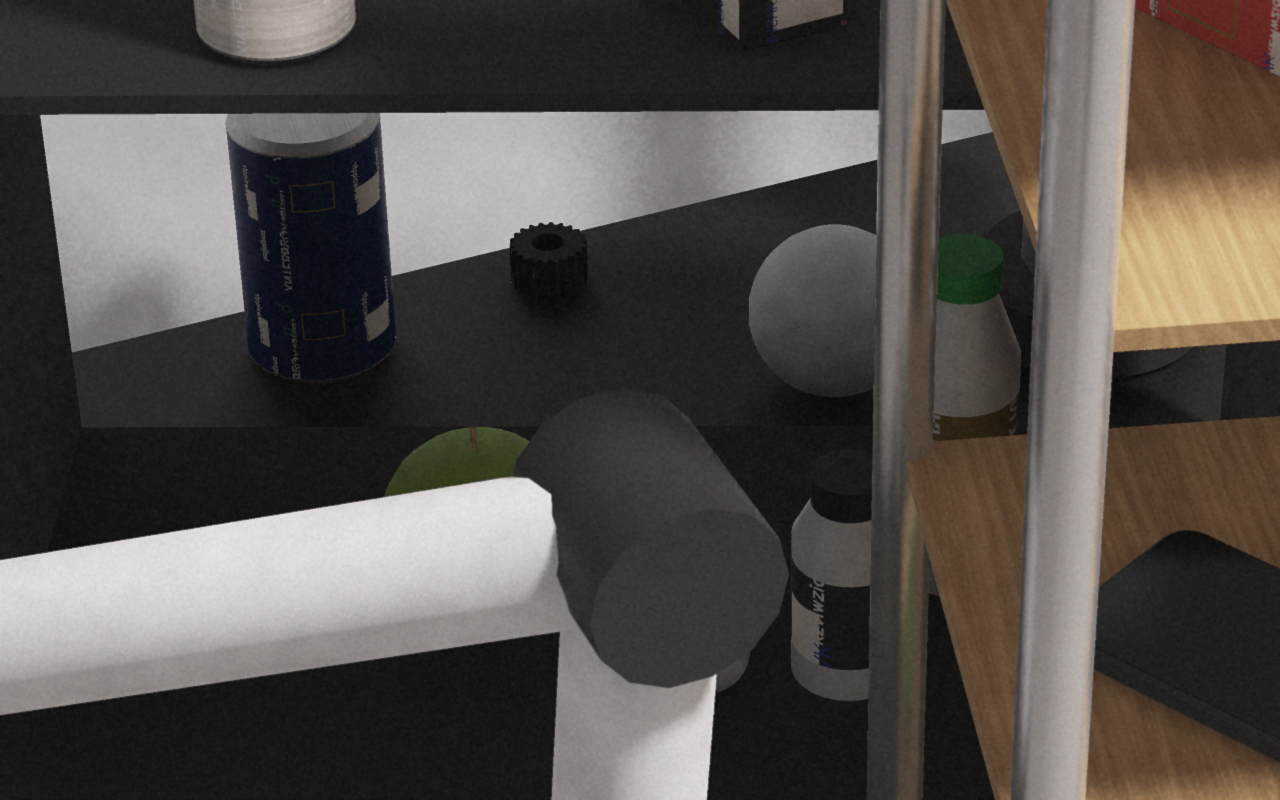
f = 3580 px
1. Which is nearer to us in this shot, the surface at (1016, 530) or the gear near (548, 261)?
surface at (1016, 530)
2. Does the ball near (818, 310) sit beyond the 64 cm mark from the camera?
yes
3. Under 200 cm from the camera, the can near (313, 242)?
yes
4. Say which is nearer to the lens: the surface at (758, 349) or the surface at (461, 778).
surface at (461, 778)
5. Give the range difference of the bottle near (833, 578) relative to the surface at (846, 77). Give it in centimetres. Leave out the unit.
18
